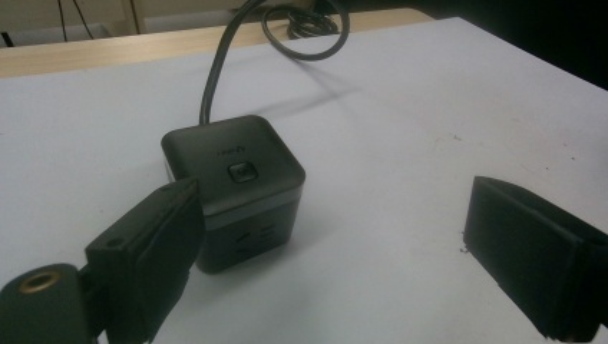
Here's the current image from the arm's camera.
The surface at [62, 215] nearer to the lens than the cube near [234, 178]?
Nope
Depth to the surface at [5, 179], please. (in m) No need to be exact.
Approx. 0.19 meters
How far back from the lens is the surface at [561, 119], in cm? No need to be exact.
Approx. 36 centimeters
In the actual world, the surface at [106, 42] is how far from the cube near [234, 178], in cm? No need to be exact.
Approx. 32 centimeters
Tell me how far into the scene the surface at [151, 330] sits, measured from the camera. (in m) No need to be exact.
Approx. 0.06 meters
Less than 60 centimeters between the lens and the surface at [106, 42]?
Yep
